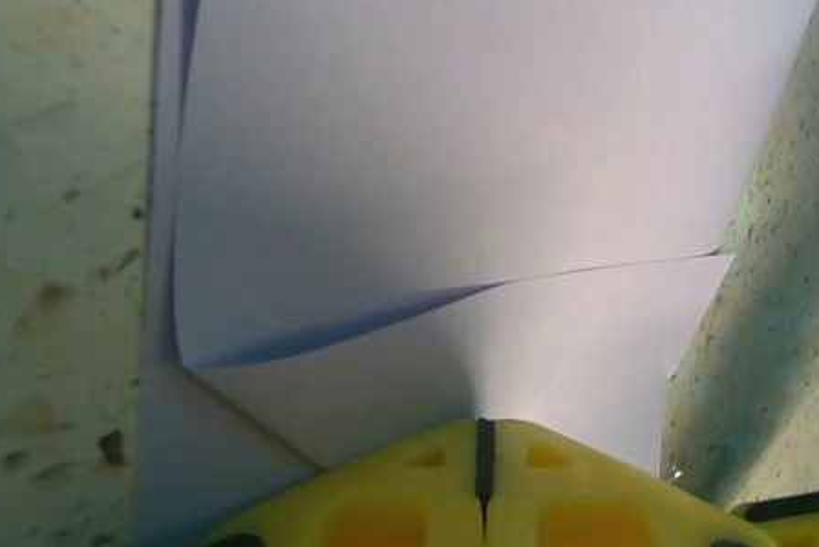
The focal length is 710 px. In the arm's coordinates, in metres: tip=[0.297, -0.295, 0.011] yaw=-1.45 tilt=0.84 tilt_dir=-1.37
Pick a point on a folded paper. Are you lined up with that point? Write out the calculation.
Folded paper: pixel (510, 53)
Where the gripper would land if lowered straight down: (468, 449)
Gap right in the picture ≈ 0.006 m
Gap up in the picture ≈ 0.052 m
Picture right, in the arm's axes = (cos(yaw), sin(yaw)) = (cos(-1.45), sin(-1.45)) = (0.121, -0.993)
Picture up, in the arm's axes = (-sin(yaw), cos(yaw)) = (0.993, 0.121)
Move = gap right × picture right + gap up × picture up = 0.006 × (0.121, -0.993) + 0.052 × (0.993, 0.121) = (0.052, 0.000) m
New position = tip + move = (0.297, -0.295) + (0.052, 0.000) = (0.349, -0.295) m
Distance to move = √(0.052² + 0.000²) = 0.052 m
Lined up (within 0.02 m)? 0.052 ≥ 0.02, so no
